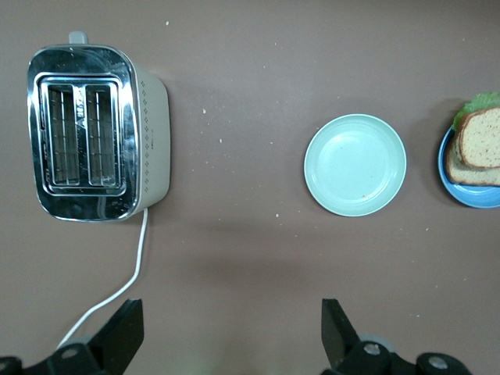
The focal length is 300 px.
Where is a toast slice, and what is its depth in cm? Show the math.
Location: (480, 126)
Endpoints: (478, 111), (478, 167)
Span in pixels = 167 - 111 = 56 px
True span: about 10.1 cm
Distance from the camera = focal length * true span / span in pixels = 300 * 10.1 / 56 = 54.1 cm
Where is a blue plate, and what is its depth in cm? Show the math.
Location: (355, 163)
Endpoints: (355, 114), (355, 216)
Span in pixels = 216 - 114 = 102 px
True span: about 19.9 cm
Distance from the camera = focal length * true span / span in pixels = 300 * 19.9 / 102 = 58.5 cm
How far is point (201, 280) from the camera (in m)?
0.643
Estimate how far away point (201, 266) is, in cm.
63.8
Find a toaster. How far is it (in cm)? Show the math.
Location: (99, 121)
Endpoints: (95, 44), (103, 220)
Span in pixels = sqrt((103 - 95)^2 + (220 - 44)^2) = 176 px
True span: about 24.3 cm
Distance from the camera = focal length * true span / span in pixels = 300 * 24.3 / 176 = 41.4 cm
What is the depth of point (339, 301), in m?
0.647
